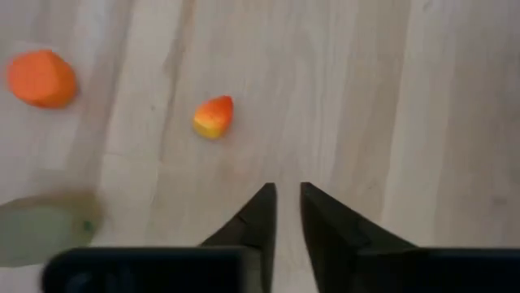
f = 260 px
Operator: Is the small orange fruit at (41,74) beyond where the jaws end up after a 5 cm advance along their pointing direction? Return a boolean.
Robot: true
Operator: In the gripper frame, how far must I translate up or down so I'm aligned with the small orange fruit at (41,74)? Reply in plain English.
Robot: Offset is 3.9 cm up.
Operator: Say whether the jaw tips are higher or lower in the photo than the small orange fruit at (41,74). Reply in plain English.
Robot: The jaw tips are lower in the photo.
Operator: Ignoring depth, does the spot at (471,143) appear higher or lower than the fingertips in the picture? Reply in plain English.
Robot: The spot at (471,143) is higher in the picture.
